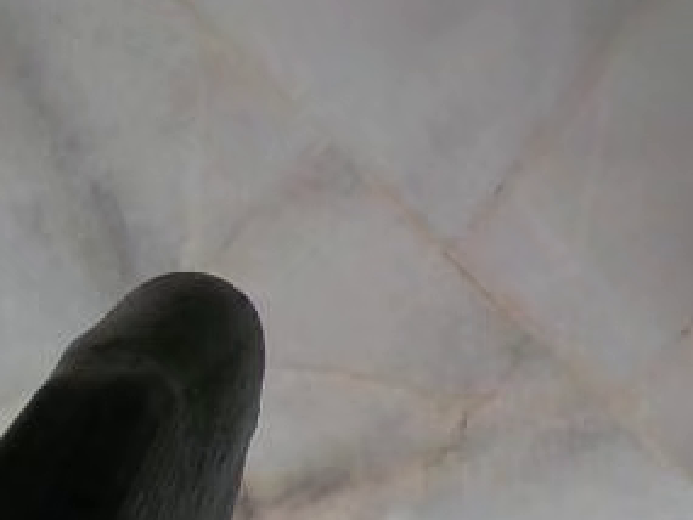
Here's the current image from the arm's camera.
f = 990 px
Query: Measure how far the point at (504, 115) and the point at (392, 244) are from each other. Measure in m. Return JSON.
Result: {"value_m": 0.104}
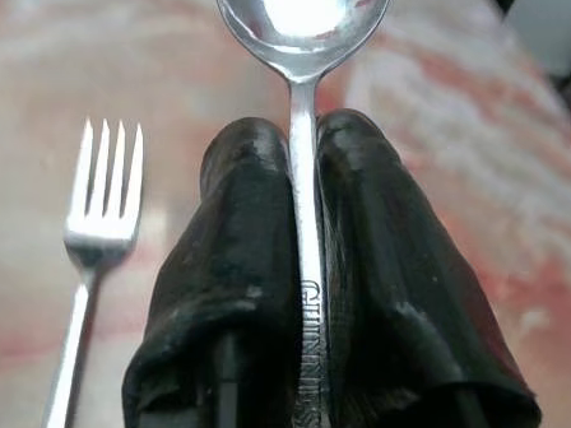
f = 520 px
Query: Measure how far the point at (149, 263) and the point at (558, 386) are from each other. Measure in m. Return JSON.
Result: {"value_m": 0.151}
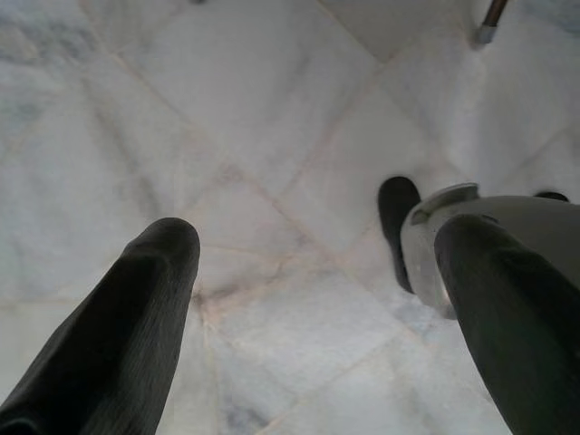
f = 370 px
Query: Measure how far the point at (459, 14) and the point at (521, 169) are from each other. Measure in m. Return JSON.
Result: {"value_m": 0.258}
